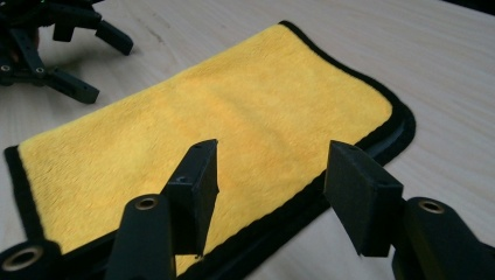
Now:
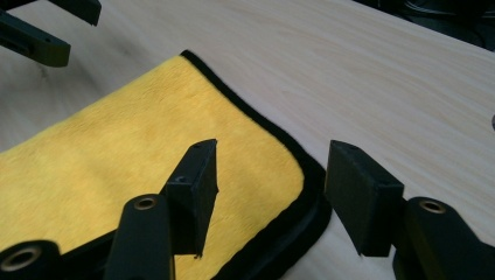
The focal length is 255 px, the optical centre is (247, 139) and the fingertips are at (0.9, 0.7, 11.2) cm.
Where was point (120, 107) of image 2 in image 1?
[236, 59]
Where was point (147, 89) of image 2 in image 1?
[256, 47]
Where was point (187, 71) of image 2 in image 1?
[286, 35]
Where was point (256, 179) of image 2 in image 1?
[352, 107]
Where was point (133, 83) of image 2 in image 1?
[245, 42]
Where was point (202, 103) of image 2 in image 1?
[300, 58]
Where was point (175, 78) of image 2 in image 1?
[277, 40]
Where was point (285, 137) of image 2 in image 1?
[372, 82]
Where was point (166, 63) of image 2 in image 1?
[268, 29]
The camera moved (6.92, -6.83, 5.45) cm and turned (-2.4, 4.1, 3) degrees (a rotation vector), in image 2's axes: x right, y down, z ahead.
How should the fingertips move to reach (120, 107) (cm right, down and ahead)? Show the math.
In image 1: (236, 59)
Lens distortion: small
Without the rotation = (236, 59) rotated by (2.4, -4.1, -3) degrees = (213, 48)
Disparity in x = 213 - 120 = 93 px
Pixels from centre = 213 - 247 = -34 px
Depth = (focal length × move right - pixels from centre × move ahead) / disparity = (255 × 6.92 - (-34) × 5.45) / 93 = (1764.6 - (-185.3)) / 93 = 1949.9 / 93 = 21.0 cm
Right of the camera = (x - centre x) × depth / focal length = (120 - 247) × 21.0 / 255 = -10.5 cm
Down from the camera = (y - centre y) × depth / focal length = (107 - 139) × 21.0 / 255 = -2.6 cm
From the fingertips = (right, down, depth) - fingertips = (-10.5, -2.6, 21.0) - (0.9, 0.7, 11.2) = (-11.4, -3.3, 9.8) cm
Would closing now pinch that exact spot? no
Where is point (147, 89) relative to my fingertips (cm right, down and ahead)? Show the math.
In image 1: (256, 47)
Lens distortion: small
Without the rotation = (256, 47) rotated by (2.4, -4.1, -3) degrees = (233, 35)
Disparity in x = 233 - 147 = 86 px
Pixels from centre = 233 - 247 = -14 px
Depth = (focal length × move right - pixels from centre × move ahead) / disparity = (255 × 6.92 - (-14) × 5.45) / 86 = (1764.6 - (-76.3)) / 86 = 1840.9 / 86 = 21.4 cm
Right of the camera = (x - centre x) × depth / focal length = (147 - 247) × 21.4 / 255 = -8.4 cm
Down from the camera = (y - centre y) × depth / focal length = (89 - 139) × 21.4 / 255 = -4.2 cm
From the fingertips = (right, down, depth) - fingertips = (-8.4, -4.2, 21.4) - (0.9, 0.7, 11.2) = (-9.3, -4.9, 10.2) cm
Would closing now pinch that exact spot? no
